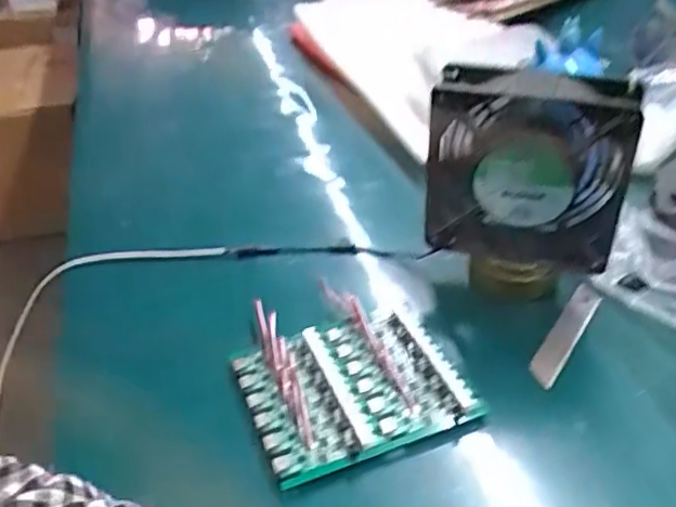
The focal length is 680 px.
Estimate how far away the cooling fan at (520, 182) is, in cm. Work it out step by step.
Edges: (426, 168), (632, 168)
True size ≈ 13.0 cm
Size in pixels = 632 - 426 = 206 px
Distance = focal length * true size / size in pixels = 680 * 13.0 / 206 = 42.9 cm
